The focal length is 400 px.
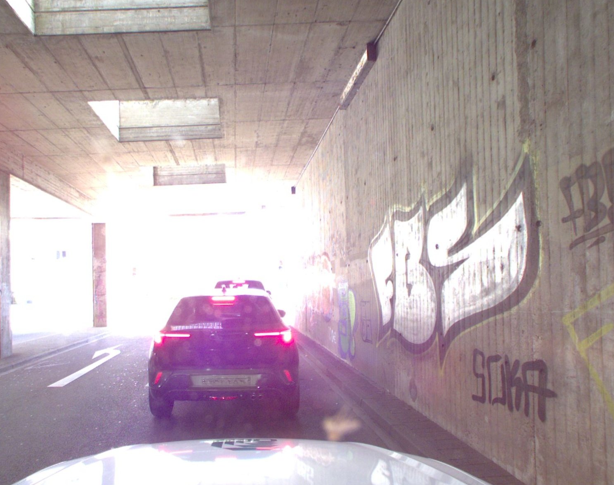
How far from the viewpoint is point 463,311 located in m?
3.89

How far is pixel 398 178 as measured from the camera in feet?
17.7

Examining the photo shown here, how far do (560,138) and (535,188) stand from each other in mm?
337

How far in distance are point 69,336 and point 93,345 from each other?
67.4 inches

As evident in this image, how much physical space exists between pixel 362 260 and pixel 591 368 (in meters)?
4.31

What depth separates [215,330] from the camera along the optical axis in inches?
166

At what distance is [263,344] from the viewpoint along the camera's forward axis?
4343 mm

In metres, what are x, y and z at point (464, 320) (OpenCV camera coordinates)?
(1.37, 0.71, 3.85)

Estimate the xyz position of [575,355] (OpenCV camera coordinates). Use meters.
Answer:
(1.59, 0.70, 2.70)

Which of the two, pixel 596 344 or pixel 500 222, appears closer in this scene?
pixel 596 344

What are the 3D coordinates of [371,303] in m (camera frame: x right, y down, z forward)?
(0.94, 0.95, 6.35)

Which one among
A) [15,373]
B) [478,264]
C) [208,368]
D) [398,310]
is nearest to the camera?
[478,264]

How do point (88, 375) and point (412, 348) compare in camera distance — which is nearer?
point (412, 348)

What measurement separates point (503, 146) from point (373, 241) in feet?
9.74

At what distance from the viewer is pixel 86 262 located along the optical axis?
43.9m

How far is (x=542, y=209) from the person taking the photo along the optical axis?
3031 millimetres

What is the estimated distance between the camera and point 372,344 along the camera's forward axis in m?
6.24

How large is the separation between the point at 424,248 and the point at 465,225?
82cm

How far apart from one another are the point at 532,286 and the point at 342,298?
4.97 meters

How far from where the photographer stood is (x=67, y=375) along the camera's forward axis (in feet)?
20.7

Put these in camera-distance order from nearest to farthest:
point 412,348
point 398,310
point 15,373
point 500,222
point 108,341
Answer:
point 500,222
point 412,348
point 398,310
point 15,373
point 108,341

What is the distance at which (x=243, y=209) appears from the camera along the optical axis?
17084 millimetres

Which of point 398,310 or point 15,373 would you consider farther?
point 15,373
